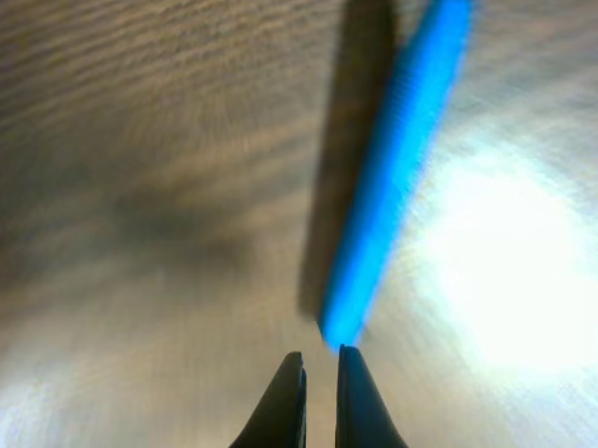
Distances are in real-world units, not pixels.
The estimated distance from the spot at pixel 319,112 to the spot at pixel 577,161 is 0.079 m.
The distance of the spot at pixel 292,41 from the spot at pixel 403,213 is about 0.055 m.
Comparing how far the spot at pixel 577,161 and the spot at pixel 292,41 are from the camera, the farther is the spot at pixel 577,161.
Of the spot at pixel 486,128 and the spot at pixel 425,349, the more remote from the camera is the spot at pixel 425,349.
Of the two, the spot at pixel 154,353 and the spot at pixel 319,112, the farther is the spot at pixel 154,353.
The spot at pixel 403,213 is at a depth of 0.118 m.
